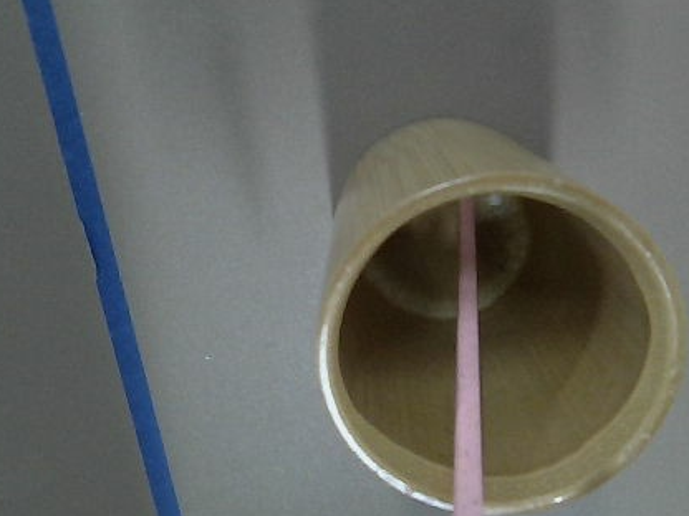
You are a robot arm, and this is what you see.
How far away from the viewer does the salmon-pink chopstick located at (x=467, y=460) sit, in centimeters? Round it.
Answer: 15 centimeters
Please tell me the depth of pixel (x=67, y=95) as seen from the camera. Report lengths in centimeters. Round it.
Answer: 28 centimeters
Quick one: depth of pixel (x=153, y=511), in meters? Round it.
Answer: 0.32 meters
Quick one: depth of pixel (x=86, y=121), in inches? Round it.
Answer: 11 inches
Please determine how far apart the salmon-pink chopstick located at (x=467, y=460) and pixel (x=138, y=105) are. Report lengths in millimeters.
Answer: 189 millimeters
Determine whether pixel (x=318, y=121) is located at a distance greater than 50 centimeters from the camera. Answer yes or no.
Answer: no
